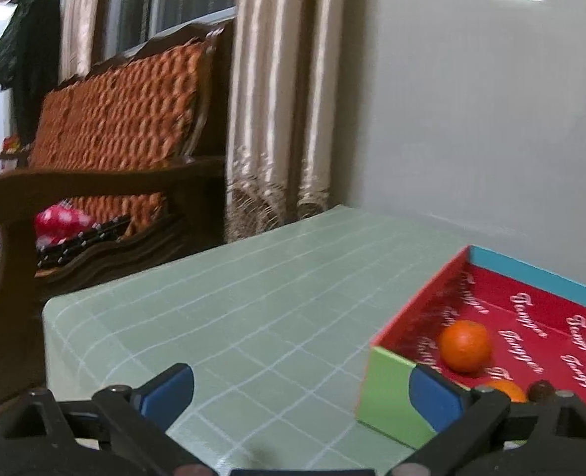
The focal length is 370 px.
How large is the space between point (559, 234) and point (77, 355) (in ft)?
2.115

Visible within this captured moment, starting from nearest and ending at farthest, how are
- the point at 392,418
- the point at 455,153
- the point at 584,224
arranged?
the point at 392,418 → the point at 584,224 → the point at 455,153

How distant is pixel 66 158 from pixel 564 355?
1521 millimetres

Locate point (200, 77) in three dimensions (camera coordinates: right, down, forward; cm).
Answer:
(-19.8, -34.8, 72.5)

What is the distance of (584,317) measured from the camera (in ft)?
0.917

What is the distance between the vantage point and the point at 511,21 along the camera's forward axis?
1.478 ft

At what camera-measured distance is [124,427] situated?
2.73 inches

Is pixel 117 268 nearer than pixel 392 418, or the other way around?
pixel 392 418

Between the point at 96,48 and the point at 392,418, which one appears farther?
the point at 96,48

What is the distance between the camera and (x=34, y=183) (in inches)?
17.84

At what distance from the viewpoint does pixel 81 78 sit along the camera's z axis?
130.1cm

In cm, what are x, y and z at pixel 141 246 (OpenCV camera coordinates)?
(-30.7, 1.2, 70.9)

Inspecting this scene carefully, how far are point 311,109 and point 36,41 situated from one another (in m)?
1.854

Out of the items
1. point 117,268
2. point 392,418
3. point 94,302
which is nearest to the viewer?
point 392,418

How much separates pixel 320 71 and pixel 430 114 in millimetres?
203

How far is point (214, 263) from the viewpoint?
410 millimetres

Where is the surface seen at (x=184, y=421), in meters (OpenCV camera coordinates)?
(-0.064, 0.105, 0.190)

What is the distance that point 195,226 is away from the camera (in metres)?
0.758

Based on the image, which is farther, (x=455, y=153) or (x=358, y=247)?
(x=455, y=153)

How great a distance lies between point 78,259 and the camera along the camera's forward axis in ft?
2.017

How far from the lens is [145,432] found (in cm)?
6.8

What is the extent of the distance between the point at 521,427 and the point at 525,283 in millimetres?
303

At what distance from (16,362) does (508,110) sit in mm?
920
